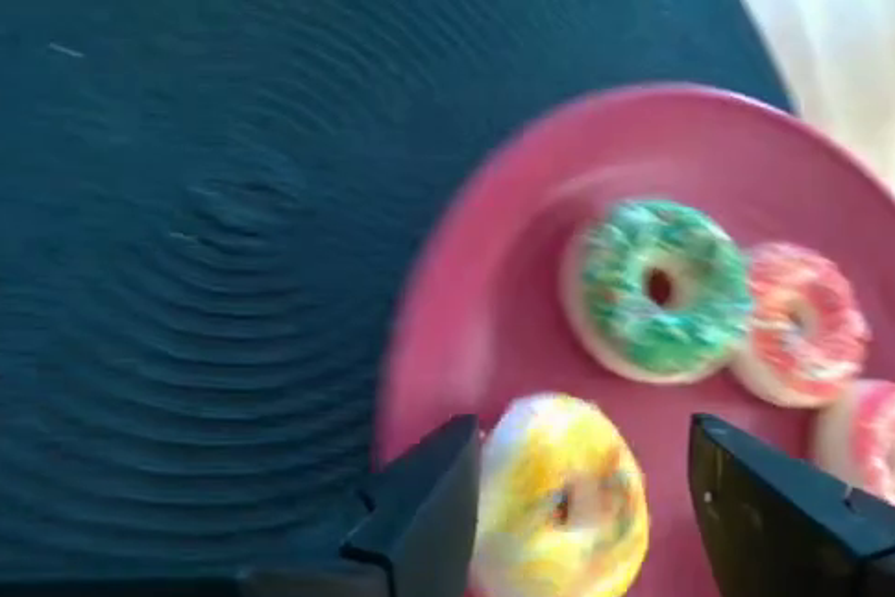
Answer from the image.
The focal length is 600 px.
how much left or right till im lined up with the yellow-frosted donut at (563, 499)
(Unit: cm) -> 0.6 left
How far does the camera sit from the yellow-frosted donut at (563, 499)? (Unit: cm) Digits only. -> 10.5
